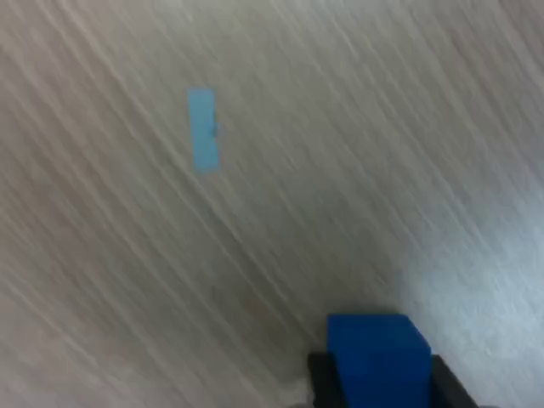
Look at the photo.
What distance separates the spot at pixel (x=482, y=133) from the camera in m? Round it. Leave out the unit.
0.16
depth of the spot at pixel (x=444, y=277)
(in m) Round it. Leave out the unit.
0.17
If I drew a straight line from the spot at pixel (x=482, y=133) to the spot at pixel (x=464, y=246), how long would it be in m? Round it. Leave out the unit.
0.04
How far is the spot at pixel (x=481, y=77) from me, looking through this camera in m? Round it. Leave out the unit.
0.16
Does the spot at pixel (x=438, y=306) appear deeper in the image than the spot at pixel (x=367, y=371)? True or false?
true
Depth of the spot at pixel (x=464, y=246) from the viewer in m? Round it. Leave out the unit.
0.17
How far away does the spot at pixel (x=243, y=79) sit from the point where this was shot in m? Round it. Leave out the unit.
0.16
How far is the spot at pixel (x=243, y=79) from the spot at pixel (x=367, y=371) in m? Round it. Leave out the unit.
0.09
